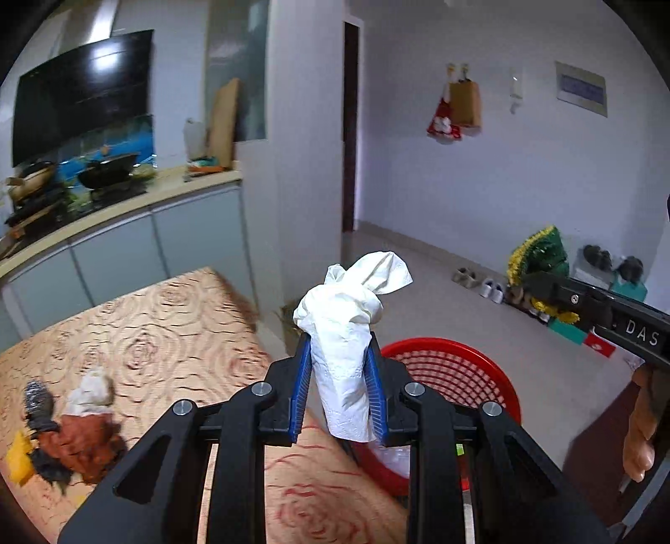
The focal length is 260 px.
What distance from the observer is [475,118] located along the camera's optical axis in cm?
124.2

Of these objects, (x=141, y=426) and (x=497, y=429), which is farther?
(x=141, y=426)

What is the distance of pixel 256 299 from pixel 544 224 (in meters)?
1.824

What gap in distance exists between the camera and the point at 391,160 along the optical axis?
195.6 cm

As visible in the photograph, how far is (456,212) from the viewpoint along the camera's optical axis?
5.675 feet

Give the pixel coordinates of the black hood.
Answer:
[84,92]

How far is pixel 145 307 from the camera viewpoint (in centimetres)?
34.9

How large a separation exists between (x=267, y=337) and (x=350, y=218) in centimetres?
153.6

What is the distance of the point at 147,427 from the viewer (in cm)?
18.1

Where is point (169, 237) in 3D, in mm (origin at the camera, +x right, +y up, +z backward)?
(-628, 153, -828)

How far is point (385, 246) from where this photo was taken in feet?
7.059

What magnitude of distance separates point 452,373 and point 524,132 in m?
1.675

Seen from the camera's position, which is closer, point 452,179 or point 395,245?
point 452,179

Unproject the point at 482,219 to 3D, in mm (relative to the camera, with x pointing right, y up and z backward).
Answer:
(1052, 415, -1599)

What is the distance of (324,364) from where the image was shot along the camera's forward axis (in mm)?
102

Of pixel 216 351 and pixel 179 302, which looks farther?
pixel 179 302

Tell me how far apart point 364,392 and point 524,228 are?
1.831 m

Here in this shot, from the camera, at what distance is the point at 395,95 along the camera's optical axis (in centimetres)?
164.5
